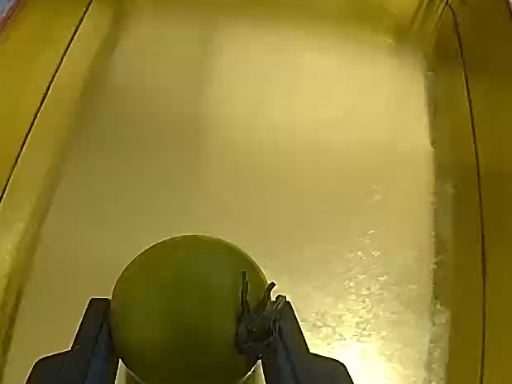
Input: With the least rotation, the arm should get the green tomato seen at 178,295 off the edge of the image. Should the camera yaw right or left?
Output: Right
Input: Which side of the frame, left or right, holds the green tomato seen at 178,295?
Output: Left
